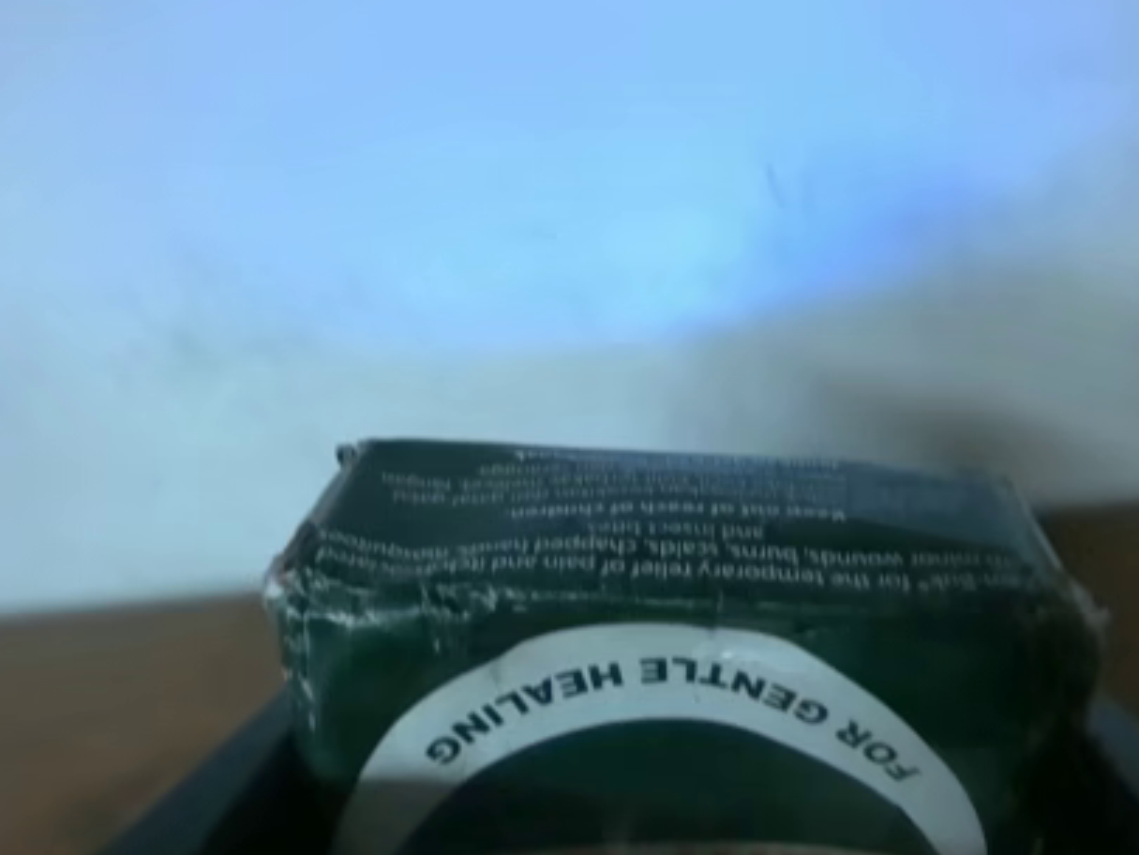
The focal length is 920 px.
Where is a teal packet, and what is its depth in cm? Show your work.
Pixel: (693, 679)
Opposite edges: (288, 673), (1095, 673)
Apparent size = 1095 − 288 = 807 px
Physical size ≈ 6.0 cm
Depth = focal length × physical size / apparent size = 920 × 6.0 / 807 = 6.8 cm
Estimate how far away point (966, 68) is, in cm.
20.8
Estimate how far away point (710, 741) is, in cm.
6.7
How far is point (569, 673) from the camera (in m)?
0.066
